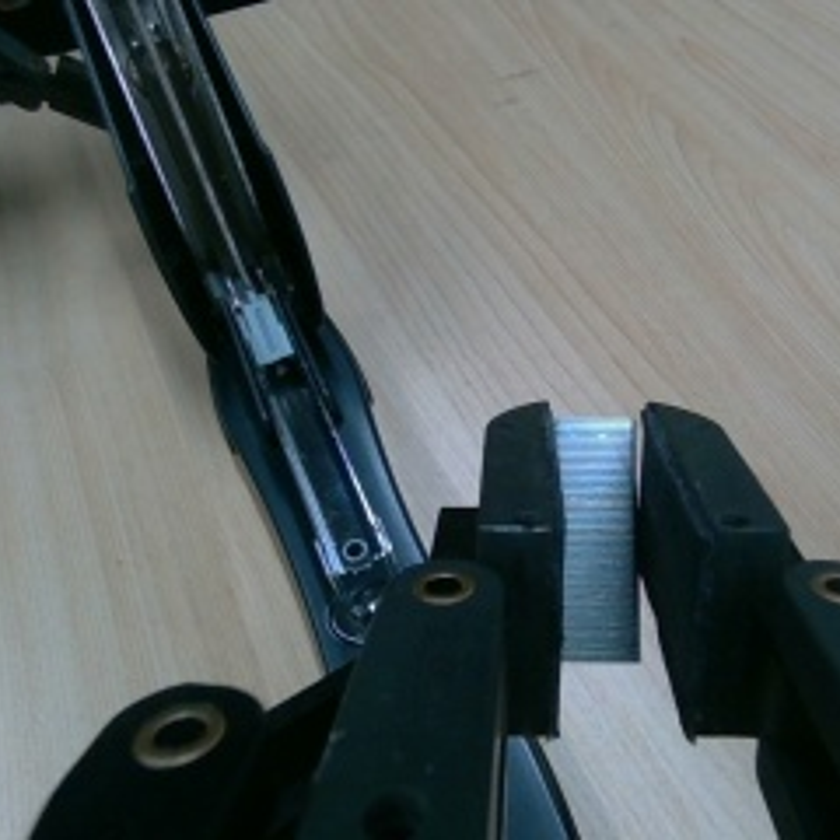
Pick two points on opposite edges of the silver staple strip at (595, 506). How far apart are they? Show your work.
Real span ≈ 3.2 cm
Opposite edges: (594, 417), (598, 659)
Span in the image = √((598 − 594)² + (659 − 417)²) = 242 px
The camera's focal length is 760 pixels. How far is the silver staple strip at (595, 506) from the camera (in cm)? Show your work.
Depth = focal length × real span ÷ span in the image = 760 × 3.2 ÷ 242 = 10.0 cm
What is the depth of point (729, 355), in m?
0.303
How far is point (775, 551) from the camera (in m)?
0.074
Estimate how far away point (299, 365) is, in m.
0.249
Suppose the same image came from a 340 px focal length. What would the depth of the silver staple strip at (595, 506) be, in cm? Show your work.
Depth = focal length × real span ÷ span in the image = 340 × 3.2 ÷ 242 = 4.5 cm
